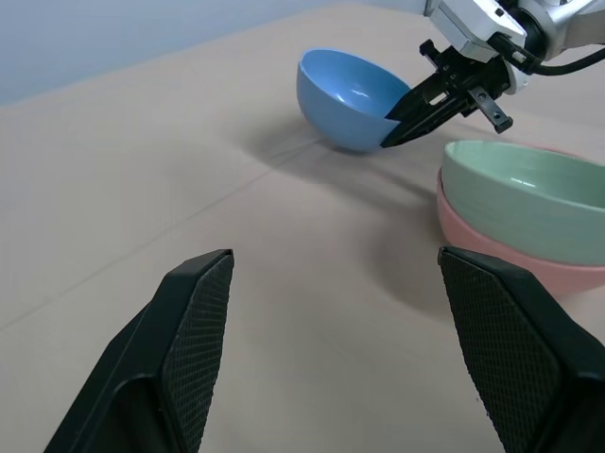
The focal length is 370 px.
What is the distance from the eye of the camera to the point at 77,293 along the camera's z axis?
0.260 m

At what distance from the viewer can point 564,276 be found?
0.711 ft

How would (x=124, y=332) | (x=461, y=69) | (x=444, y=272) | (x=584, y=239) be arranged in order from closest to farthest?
(x=124, y=332), (x=444, y=272), (x=584, y=239), (x=461, y=69)

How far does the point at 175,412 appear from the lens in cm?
6.1

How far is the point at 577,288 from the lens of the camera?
222 millimetres

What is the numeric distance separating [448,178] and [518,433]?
0.204 metres

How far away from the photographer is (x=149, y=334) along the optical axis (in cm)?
6.2

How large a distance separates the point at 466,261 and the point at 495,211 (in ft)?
0.503

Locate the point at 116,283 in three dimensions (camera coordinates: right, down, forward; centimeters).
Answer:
(-13.3, 4.0, 26.7)

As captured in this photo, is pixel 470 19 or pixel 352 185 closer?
pixel 470 19

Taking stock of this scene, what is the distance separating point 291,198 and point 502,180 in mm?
176

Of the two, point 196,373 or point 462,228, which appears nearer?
point 196,373

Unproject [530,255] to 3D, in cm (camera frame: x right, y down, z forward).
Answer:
(13.4, 1.6, 21.7)

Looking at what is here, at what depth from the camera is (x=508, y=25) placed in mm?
246

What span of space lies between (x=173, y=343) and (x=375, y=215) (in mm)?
269

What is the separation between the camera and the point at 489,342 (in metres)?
0.075

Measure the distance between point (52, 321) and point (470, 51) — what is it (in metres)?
0.344

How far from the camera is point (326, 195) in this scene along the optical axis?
338 mm

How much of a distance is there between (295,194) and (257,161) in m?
0.068

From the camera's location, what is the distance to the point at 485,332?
77 millimetres

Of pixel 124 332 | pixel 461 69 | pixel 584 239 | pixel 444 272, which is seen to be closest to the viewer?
pixel 124 332

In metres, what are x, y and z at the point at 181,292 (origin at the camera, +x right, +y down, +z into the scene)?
(-0.023, 0.012, 0.071)

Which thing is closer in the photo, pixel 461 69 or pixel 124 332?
pixel 124 332
